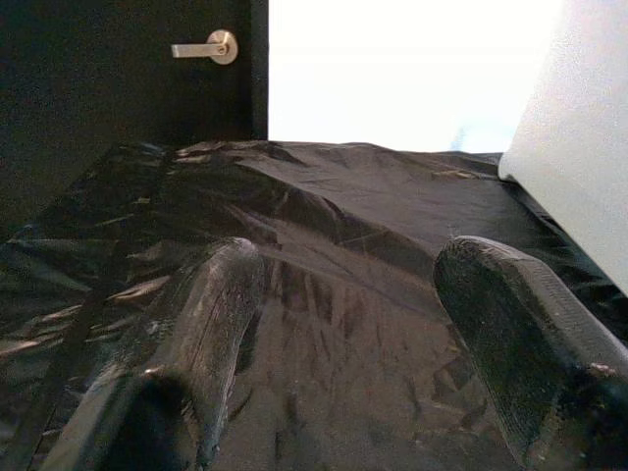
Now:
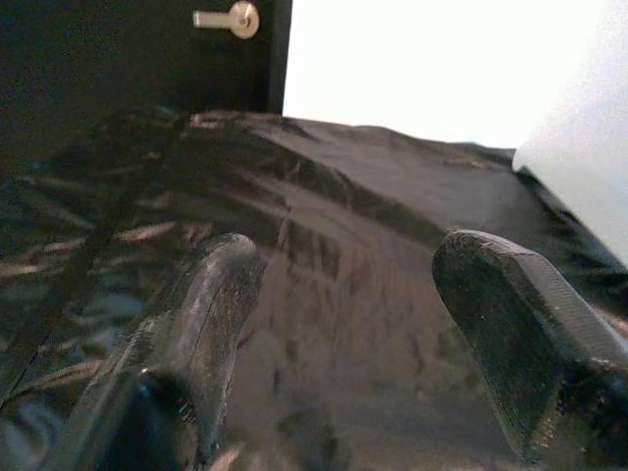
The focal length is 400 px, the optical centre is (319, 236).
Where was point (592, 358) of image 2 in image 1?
on the gripper
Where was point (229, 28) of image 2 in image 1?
[208, 57]
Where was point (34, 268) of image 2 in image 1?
[34, 341]
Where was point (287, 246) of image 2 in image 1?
[280, 291]
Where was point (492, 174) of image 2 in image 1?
[479, 184]
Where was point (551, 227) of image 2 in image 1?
[540, 238]
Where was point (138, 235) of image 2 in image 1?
[134, 294]
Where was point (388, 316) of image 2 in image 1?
[383, 358]
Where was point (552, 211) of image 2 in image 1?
[539, 220]
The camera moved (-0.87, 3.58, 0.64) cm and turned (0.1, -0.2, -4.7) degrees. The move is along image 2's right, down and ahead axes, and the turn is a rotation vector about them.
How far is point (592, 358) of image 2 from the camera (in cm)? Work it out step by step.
Same point in image 1: it moves with the camera, so can't triangulate
Depth ≈ 5.7 cm
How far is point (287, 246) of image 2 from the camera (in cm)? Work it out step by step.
Same point in image 1: (280, 291)
Lens distortion: small
With the camera's turn undone = (280, 291) rotated by (-0.1, 0.2, 4.7) degrees = (277, 288)
Shift in y = 288 - 246 = 42 px
Pixels from centre = 288 - 236 = 52 px
Depth = (focal length * move down - pixels from centre * move ahead) / shift = (400 * 3.58 - 52 * 0.64) / 42 = (1432 - 33.28) / 42 = 1398.72 / 42 = 33.3 cm
